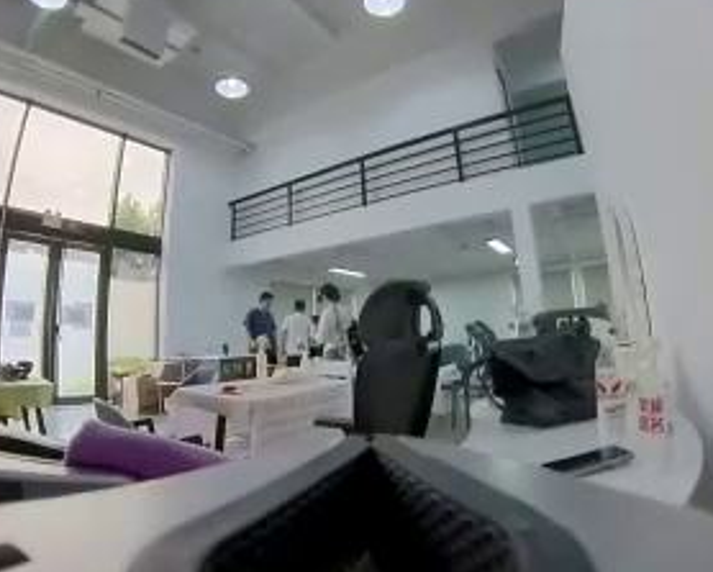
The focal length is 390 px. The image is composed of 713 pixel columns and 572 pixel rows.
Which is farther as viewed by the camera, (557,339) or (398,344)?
(557,339)

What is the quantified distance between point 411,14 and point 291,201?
346.0cm

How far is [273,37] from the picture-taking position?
5.174 m

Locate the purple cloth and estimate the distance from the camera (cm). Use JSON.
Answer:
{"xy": [142, 452], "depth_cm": 17.4}

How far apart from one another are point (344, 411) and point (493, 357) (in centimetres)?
131.0

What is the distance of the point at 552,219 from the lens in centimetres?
455.5

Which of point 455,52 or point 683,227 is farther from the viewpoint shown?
point 455,52

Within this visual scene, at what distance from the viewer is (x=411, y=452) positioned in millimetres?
99

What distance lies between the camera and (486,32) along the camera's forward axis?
4.488 m

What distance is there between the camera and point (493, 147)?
452.7 cm

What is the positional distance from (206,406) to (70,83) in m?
5.727

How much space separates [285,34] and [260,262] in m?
3.667

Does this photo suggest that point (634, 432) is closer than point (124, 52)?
Yes

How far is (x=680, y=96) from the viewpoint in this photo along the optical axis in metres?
0.566

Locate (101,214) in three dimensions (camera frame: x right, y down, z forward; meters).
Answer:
(-3.796, -1.004, 5.105)

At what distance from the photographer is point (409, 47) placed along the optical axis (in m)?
5.070

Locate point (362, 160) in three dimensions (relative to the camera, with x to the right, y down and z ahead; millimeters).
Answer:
(89, -1825, 5420)

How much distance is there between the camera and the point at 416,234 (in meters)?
5.102
